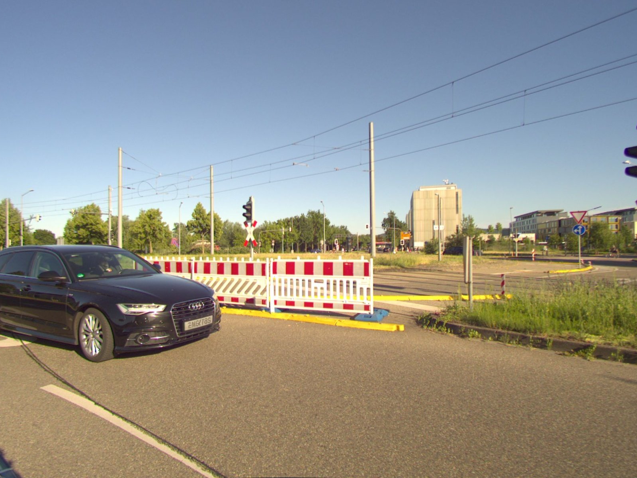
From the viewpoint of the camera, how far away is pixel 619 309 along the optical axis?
5.70m

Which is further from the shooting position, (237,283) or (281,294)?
(237,283)

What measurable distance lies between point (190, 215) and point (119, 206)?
4753 cm

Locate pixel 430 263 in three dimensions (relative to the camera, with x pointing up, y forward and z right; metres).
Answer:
(-1.28, 22.39, 6.13)

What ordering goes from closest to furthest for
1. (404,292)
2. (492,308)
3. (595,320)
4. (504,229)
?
1. (595,320)
2. (492,308)
3. (404,292)
4. (504,229)

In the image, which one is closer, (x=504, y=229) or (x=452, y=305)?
(x=452, y=305)

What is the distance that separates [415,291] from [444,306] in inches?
88.7

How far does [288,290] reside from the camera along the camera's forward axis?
35.9 feet

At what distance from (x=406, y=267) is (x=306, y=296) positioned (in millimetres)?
11945

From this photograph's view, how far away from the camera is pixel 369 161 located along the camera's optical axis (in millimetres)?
25095

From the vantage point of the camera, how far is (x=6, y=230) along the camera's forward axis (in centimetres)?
5384

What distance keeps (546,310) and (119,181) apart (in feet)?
101

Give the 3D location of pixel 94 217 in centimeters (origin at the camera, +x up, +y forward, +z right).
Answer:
(357, 6487, -3814)

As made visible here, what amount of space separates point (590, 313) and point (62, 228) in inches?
3217

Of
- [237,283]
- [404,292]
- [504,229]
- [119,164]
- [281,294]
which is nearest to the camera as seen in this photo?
[281,294]

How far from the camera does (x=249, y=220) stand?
18.8 metres

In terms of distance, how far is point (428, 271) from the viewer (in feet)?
58.2

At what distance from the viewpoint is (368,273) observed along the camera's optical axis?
7.45 meters

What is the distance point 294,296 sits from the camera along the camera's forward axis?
9.61m

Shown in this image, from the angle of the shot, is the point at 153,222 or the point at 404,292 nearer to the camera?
the point at 404,292

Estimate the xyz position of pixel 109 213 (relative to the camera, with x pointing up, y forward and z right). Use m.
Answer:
(3.04, 46.29, -25.28)

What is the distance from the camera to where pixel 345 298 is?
937 cm

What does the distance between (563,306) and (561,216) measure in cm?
2075
